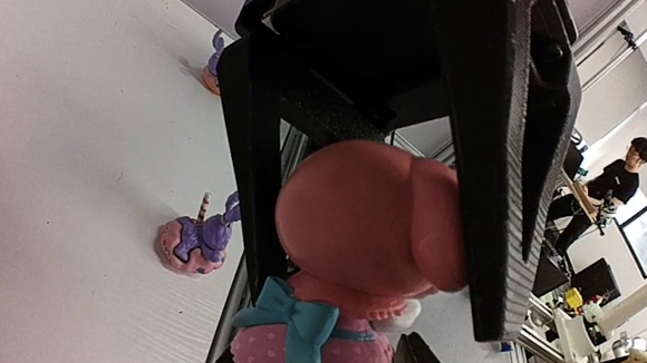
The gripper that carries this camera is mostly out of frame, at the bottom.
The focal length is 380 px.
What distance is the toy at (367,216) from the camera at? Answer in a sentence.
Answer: Its depth is about 6.9 cm.
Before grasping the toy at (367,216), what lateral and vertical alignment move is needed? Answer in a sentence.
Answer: Move 0.7 cm to the right and 4.8 cm up.
